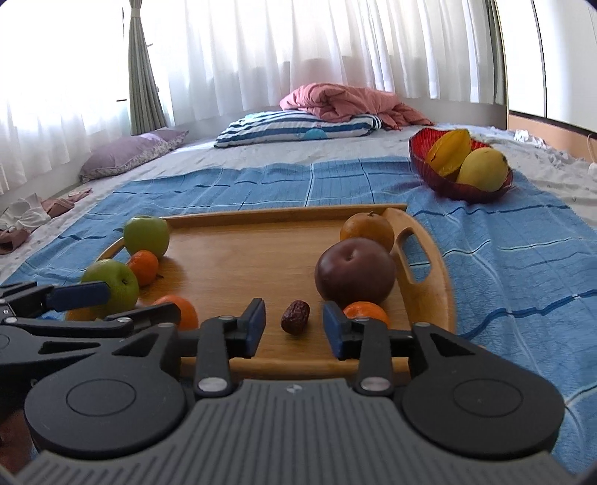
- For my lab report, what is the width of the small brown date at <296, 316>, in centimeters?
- It's about 1.9 centimeters across.
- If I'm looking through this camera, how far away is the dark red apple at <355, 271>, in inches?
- 7.9 inches.
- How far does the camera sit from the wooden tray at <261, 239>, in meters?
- Somewhere near 0.343 meters.
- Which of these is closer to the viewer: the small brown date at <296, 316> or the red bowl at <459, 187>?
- Should be the small brown date.
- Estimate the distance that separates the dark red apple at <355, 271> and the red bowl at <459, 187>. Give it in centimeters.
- That's roughly 31.6 centimeters.
